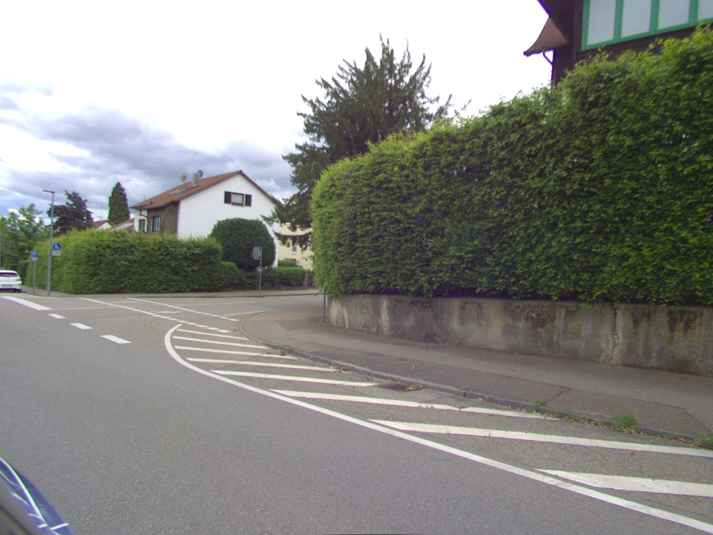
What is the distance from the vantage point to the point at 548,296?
8.05 metres

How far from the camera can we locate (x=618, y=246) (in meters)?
6.87

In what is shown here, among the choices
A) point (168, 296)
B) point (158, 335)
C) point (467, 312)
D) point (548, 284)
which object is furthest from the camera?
point (168, 296)

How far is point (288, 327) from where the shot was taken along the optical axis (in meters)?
14.0

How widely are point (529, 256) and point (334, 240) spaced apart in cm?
571

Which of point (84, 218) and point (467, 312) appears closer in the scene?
point (467, 312)

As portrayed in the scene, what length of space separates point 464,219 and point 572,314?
8.68 feet

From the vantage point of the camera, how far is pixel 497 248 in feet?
27.6

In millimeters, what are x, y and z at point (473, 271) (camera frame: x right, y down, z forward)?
(2342, 84, 8782)

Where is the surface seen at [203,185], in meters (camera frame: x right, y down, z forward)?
(-13.18, -6.90, 39.07)

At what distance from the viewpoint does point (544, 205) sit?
7.82m

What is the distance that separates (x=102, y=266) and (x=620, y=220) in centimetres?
2849

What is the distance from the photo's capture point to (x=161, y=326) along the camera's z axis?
45.8 ft

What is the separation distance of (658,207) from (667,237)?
89cm

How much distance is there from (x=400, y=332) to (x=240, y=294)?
22552 mm

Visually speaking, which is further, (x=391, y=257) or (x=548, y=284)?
(x=391, y=257)

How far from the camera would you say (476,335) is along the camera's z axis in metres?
9.03

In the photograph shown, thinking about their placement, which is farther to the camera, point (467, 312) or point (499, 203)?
point (467, 312)

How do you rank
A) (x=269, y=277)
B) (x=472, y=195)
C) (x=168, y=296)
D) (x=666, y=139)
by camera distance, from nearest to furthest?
(x=666, y=139) < (x=472, y=195) < (x=168, y=296) < (x=269, y=277)

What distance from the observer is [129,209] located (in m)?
44.4

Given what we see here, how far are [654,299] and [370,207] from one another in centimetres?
610

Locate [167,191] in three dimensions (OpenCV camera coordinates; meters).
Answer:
(-20.05, -7.83, 48.23)

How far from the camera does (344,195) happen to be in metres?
11.7
